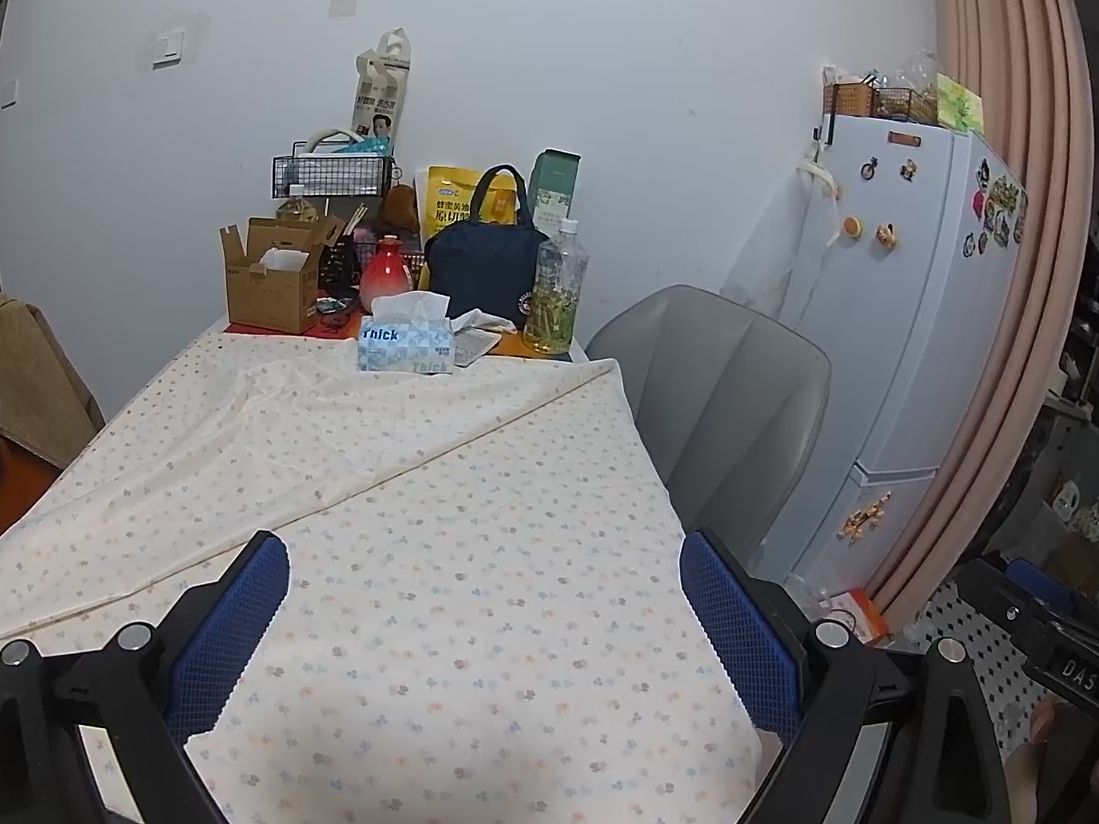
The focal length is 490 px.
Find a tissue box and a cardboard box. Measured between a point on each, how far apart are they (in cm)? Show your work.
Tissue box: pixel (422, 348), depth ≈ 67.7 cm
Cardboard box: pixel (280, 300), depth ≈ 76.3 cm
Gap in the image plane ≈ 27.1 cm
Depth gap = 76.3 − 67.7 = 8.6 cm
Distance = √(gap in the image plane² + depth gap²) = √(27.1² + 8.6²) = 28.4 cm
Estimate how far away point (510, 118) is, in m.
1.032
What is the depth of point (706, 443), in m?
0.786
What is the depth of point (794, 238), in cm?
114.2
